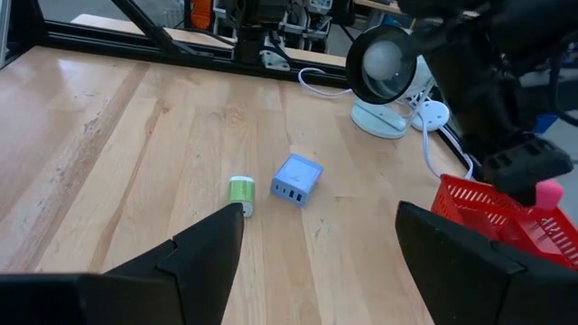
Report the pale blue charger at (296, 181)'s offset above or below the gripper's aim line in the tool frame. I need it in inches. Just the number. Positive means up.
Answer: -3.1
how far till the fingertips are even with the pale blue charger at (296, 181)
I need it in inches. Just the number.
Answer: 8.1
